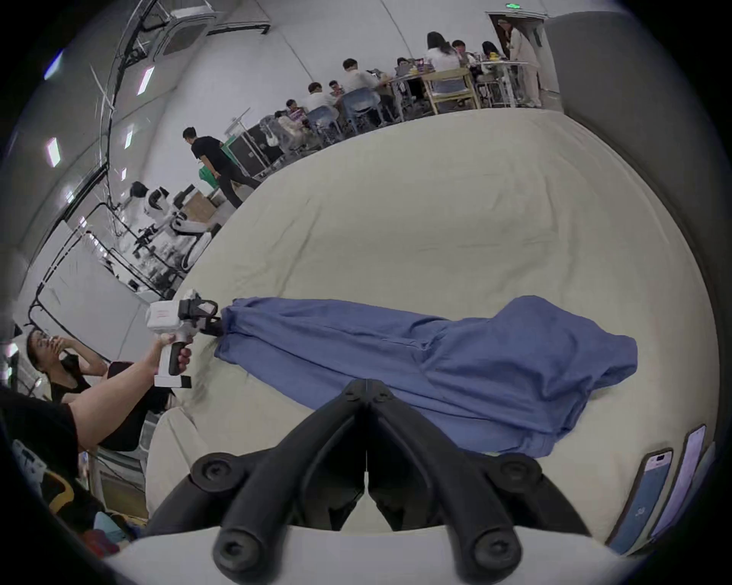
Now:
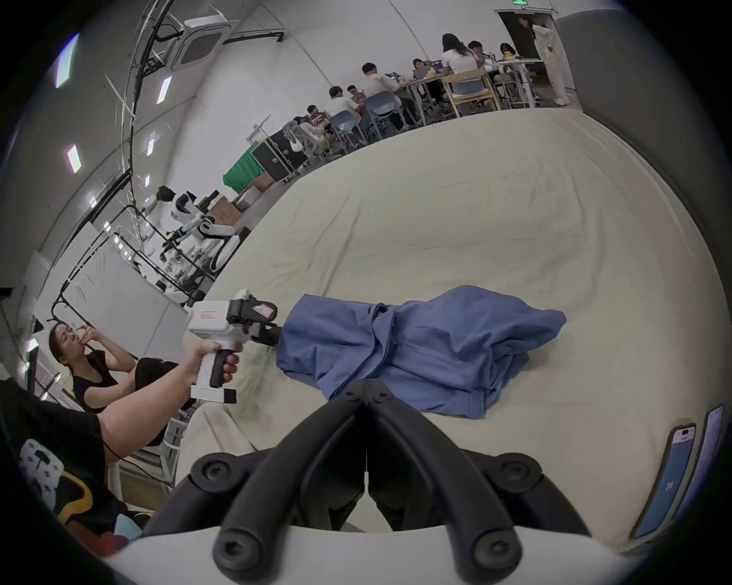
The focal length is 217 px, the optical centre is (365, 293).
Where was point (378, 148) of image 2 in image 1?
[353, 144]
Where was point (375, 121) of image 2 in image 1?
[353, 117]
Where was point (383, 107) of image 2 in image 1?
[361, 103]
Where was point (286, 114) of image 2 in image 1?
[265, 108]
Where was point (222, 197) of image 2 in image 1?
[197, 192]
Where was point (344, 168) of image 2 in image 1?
[314, 165]
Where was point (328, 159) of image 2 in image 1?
[303, 154]
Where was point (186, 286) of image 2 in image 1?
[158, 285]
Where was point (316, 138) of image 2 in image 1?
[293, 133]
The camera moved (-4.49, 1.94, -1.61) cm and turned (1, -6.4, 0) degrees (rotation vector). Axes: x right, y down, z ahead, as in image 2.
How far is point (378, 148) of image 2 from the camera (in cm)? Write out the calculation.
Same point in image 1: (353, 144)
Lens distortion: too large to triangulate
Depth ~ 99.0 cm
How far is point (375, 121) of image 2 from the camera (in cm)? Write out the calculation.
Same point in image 1: (353, 117)
Lens distortion: too large to triangulate
Depth ~ 246.8 cm
